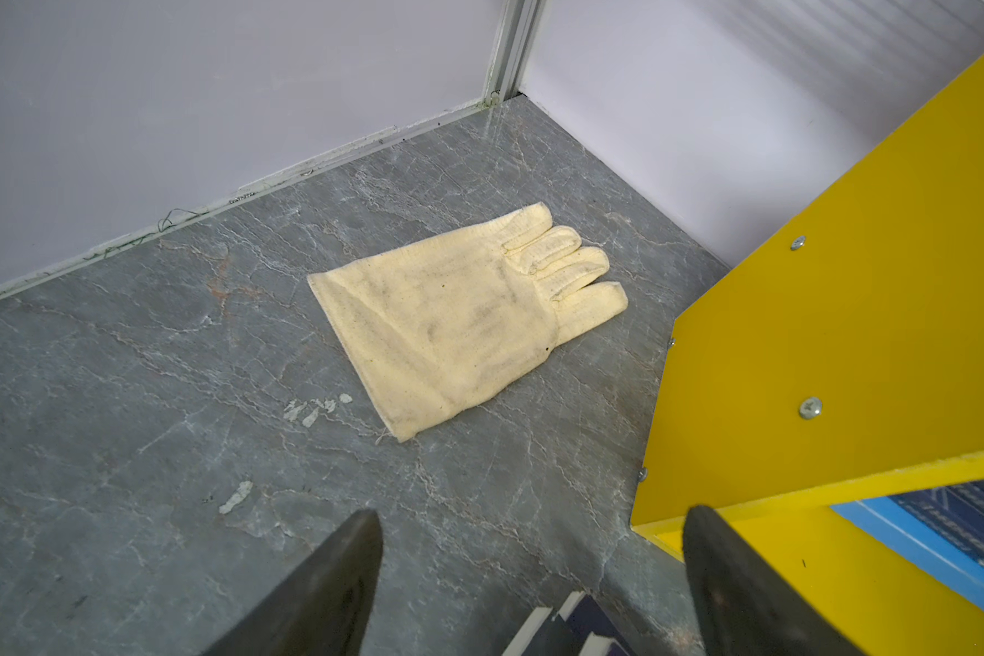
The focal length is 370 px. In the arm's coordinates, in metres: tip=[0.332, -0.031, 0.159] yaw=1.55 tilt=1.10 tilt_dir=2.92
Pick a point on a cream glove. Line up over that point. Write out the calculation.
Cream glove: pixel (464, 315)
Going straight down, the gripper lands at: (423, 567)
Offset right in the picture ≈ 0.009 m
Offset up in the picture ≈ 0.156 m
Picture right, in the arm's axes = (cos(yaw), sin(yaw)) = (cos(1.55), sin(1.55)) = (0.021, 1.000)
Picture up, in the arm's axes = (-sin(yaw), cos(yaw)) = (-1.000, 0.021)
Move = offset right · picture right + offset up · picture up = 0.009 · (0.021, 1.000) + 0.156 · (-1.000, 0.021) = (-0.156, 0.012) m
New position = tip + move = (0.332, -0.031) + (-0.156, 0.012) = (0.176, -0.019) m
Distance to move = √((-0.156)² + 0.012²) = 0.156 m
Lined up already (within 0.02 m)? 0.156 ≥ 0.02, so no
